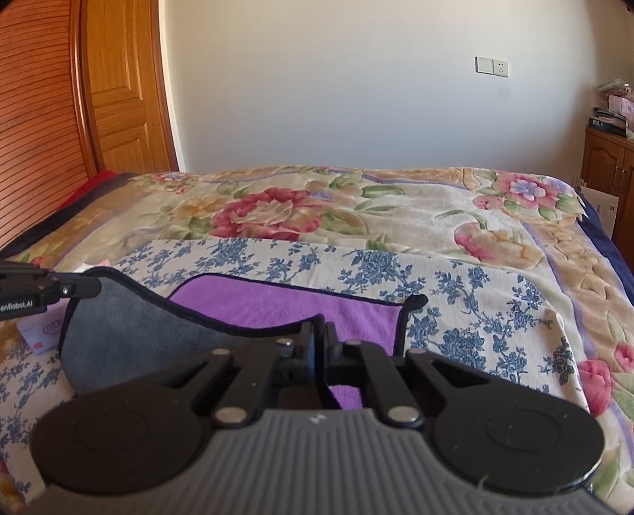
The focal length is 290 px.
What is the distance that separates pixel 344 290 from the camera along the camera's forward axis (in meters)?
0.34

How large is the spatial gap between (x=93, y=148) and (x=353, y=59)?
1.24 m

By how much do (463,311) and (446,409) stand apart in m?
0.27

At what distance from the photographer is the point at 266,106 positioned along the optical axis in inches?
58.74

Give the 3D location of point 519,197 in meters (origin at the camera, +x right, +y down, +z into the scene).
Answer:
(0.484, -0.149, 0.577)

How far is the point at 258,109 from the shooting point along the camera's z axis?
1511mm

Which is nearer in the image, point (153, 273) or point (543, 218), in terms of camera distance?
point (153, 273)

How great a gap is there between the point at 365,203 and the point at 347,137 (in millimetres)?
982

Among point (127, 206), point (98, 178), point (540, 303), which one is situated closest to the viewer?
point (540, 303)

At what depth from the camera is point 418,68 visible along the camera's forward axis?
3.779 ft

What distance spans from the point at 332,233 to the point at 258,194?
0.945 ft

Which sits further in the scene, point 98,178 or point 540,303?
point 98,178

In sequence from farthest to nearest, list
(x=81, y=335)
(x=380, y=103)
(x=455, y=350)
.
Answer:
(x=380, y=103), (x=455, y=350), (x=81, y=335)

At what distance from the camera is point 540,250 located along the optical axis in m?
0.40

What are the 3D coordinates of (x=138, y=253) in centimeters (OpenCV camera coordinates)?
(-33.5, -1.1, 47.4)

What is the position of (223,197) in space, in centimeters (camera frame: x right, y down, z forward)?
(-25.0, -16.3, 73.6)

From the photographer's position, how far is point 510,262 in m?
0.38

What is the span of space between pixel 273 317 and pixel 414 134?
1361 millimetres

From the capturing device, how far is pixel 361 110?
1362mm

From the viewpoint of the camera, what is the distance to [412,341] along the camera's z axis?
26.3 cm

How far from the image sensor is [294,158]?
5.302ft

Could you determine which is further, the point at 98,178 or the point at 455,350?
the point at 98,178

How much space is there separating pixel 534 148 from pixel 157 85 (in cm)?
226.4
